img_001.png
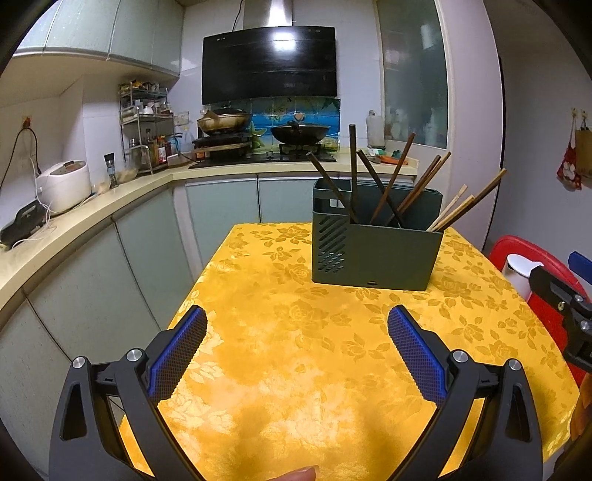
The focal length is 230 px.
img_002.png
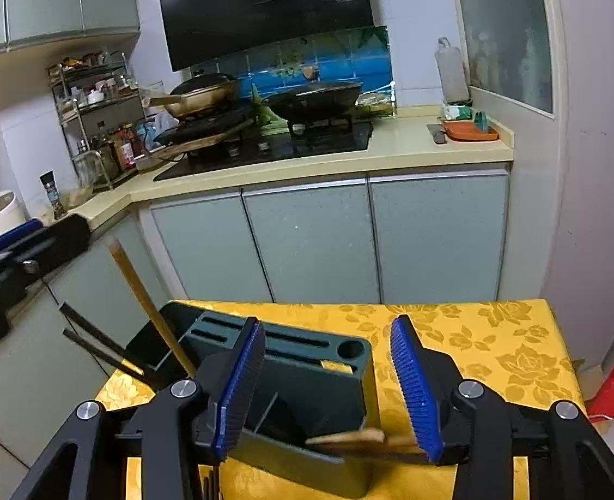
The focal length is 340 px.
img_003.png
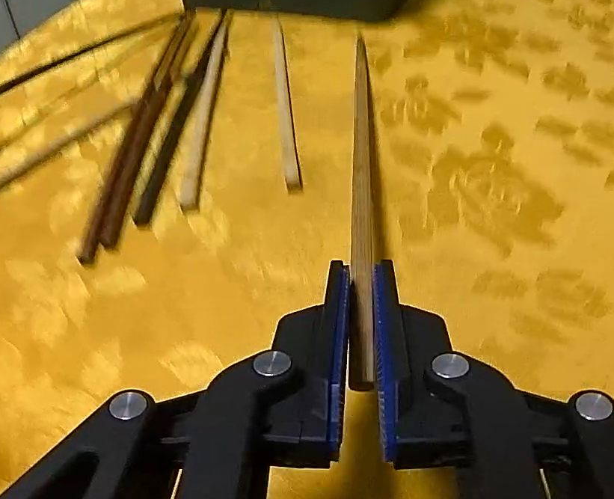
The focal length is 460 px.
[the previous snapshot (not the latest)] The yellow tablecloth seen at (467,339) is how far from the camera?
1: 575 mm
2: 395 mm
2

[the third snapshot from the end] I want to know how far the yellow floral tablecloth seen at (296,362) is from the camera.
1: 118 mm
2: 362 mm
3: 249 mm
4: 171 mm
3

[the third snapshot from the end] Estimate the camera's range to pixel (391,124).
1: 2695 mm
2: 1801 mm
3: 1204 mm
3

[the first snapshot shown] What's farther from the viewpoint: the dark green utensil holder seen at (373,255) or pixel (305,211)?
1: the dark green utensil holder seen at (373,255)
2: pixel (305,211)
2

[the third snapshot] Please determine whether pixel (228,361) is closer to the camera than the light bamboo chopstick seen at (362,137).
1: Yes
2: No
1

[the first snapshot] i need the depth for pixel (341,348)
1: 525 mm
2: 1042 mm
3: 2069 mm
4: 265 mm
4

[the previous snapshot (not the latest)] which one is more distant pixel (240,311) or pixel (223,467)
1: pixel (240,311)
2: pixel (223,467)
1

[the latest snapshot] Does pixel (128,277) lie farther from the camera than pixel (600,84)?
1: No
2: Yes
1

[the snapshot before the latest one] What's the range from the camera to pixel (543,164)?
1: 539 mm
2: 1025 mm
1

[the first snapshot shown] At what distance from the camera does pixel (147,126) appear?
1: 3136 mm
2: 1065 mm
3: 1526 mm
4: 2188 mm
2

